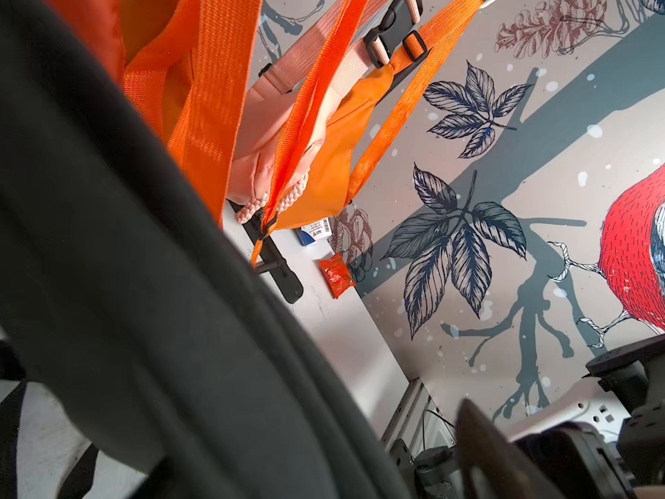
> Would you say the point at column 600, row 106 is behind the point at column 303, row 115, depth-wise, from the camera's view?
Yes
> Compute the depth of the point at column 648, row 244 in camera coordinates. Measure in mm.
524 millimeters
> How far is the point at column 616, row 495 from me, looking through this camera in mm?
123 millimeters
> does the point at column 452, row 457 sit further than 200 millimeters away from the lens
No
> Need depth of the point at column 415, row 359 from the camera. Measure in mm.
764 millimeters
> How far is the point at column 583, row 402 from me, looking through this camera in mm?
379 millimeters
